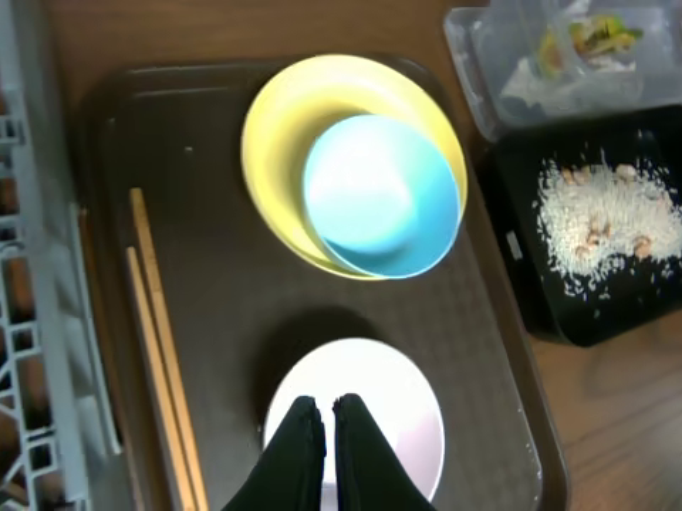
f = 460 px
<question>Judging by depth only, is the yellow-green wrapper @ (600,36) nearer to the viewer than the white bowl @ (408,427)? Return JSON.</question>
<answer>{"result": false}</answer>
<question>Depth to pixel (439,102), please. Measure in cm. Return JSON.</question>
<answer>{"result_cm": 41.3}</answer>
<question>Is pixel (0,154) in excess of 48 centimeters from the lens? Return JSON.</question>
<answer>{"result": false}</answer>
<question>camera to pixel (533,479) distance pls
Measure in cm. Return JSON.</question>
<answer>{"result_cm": 36.9}</answer>
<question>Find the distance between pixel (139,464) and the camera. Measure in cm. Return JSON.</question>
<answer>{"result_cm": 27.0}</answer>
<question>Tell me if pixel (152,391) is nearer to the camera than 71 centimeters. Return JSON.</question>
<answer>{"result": true}</answer>
